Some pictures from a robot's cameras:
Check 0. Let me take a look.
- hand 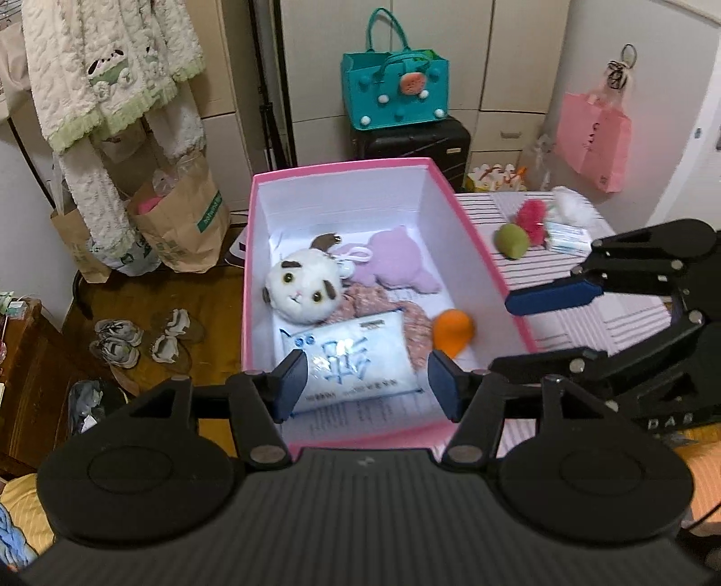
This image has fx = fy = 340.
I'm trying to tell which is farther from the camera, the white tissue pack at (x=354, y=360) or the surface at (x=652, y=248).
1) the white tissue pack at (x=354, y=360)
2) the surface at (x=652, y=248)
1

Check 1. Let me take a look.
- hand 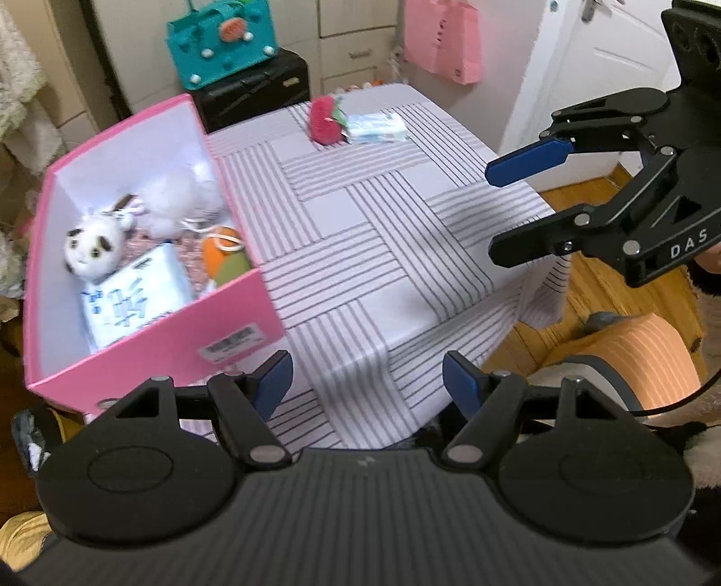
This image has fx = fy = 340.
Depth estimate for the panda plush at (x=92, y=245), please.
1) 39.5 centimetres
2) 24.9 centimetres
2

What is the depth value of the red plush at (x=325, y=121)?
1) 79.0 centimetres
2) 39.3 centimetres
2

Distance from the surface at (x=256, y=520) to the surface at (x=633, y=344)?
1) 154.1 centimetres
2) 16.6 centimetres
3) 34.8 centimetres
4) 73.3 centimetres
4

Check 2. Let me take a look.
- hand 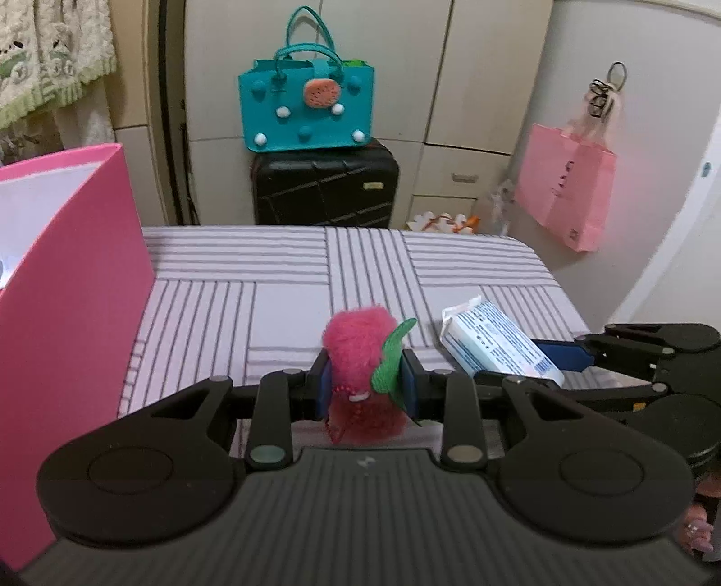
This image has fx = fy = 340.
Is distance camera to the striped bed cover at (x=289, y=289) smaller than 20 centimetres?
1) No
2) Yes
1

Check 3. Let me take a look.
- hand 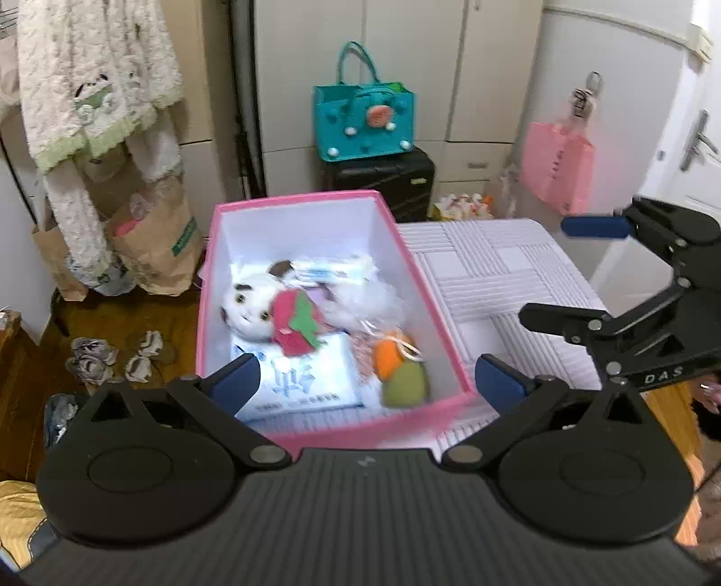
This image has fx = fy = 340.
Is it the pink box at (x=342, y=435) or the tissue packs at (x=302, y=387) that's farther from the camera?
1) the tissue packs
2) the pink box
1

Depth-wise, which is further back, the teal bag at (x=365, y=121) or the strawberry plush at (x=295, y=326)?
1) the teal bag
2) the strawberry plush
1

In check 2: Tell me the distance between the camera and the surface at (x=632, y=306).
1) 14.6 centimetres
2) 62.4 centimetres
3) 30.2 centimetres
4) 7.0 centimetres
2

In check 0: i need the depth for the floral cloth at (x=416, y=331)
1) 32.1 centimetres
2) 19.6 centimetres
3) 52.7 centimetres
1

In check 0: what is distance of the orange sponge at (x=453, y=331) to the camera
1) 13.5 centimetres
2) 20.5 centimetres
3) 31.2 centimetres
3

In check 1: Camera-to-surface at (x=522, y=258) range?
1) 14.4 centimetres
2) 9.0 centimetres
1

